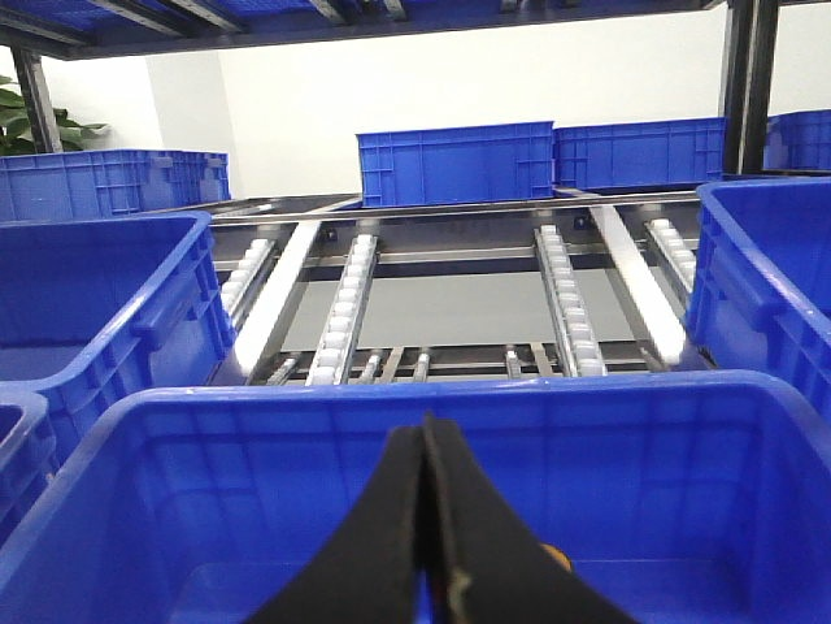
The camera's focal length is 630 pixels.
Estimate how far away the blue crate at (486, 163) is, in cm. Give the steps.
Physical span ≈ 38.3 cm
Edges: (363, 172), (549, 159)
Apparent span = √((549 − 363)² + (172 − 159)²) = 186 px
Depth = focal length × physical span / apparent span = 630 × 38.3 / 186 = 129.7 cm
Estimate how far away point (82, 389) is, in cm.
46.3
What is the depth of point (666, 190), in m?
1.49
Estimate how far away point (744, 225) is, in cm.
65.9
